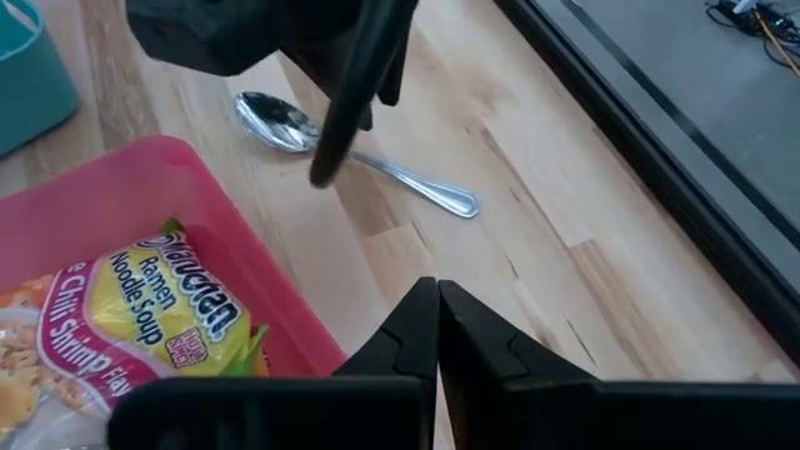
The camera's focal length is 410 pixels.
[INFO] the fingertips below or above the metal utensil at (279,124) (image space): below
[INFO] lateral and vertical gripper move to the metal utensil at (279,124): left: 9.1 cm, then up: 2.5 cm
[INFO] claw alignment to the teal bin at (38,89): left: 22.6 cm, then up: 4.8 cm
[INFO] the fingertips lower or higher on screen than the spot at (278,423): higher
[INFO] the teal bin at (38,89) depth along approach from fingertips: 15.7 cm
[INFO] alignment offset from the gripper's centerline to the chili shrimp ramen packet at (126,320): left: 11.9 cm, then down: 3.5 cm
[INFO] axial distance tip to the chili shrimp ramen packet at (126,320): 4.1 cm
